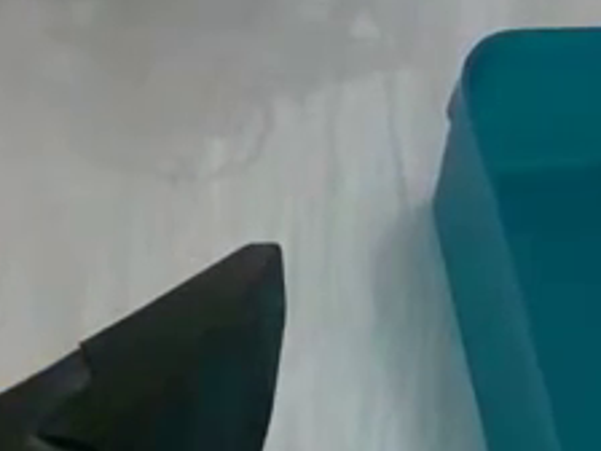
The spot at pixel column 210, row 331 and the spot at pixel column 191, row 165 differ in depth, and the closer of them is the spot at pixel column 210, row 331.
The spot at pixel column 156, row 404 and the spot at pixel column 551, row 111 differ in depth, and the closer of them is the spot at pixel column 156, row 404.
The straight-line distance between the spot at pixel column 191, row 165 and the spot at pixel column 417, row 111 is 0.076 meters.
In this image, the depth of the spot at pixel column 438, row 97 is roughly 0.293 meters.
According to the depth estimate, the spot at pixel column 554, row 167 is 0.281 meters from the camera.
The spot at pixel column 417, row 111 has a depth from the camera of 0.290 meters.
